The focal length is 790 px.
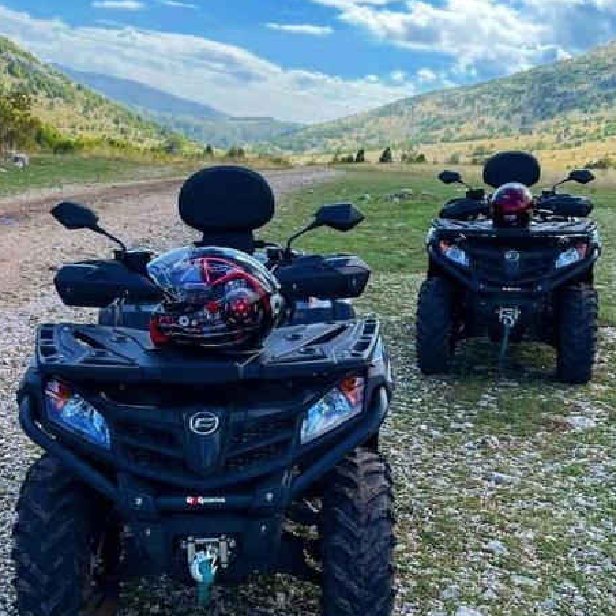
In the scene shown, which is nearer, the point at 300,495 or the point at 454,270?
the point at 300,495

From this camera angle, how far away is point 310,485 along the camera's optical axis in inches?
117

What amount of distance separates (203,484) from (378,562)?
2.43 ft

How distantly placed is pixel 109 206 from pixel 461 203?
38.4ft

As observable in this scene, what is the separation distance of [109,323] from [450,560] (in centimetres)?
216

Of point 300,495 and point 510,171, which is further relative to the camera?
point 510,171

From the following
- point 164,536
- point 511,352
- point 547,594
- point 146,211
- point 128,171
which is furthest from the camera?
point 128,171

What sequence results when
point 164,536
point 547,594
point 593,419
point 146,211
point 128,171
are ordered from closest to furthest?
1. point 164,536
2. point 547,594
3. point 593,419
4. point 146,211
5. point 128,171

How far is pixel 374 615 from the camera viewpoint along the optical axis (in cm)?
299

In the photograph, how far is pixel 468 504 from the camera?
465 cm

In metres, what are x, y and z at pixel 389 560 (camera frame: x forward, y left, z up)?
(3.00, -0.31, -0.98)

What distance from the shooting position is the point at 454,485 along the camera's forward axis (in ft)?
16.0

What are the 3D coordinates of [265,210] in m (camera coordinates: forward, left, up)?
(4.75, 0.25, 0.58)

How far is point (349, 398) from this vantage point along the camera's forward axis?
121 inches

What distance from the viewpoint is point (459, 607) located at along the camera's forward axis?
11.9ft

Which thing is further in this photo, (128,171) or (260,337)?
(128,171)

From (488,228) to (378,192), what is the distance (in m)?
16.9

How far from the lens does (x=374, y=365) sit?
3182 millimetres

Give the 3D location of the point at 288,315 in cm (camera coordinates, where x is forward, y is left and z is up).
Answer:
(378, 9, -4)

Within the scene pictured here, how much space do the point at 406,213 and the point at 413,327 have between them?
1034 centimetres

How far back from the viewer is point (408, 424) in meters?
5.88

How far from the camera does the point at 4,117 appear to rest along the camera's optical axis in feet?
118

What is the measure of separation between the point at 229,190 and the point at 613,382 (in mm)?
4030
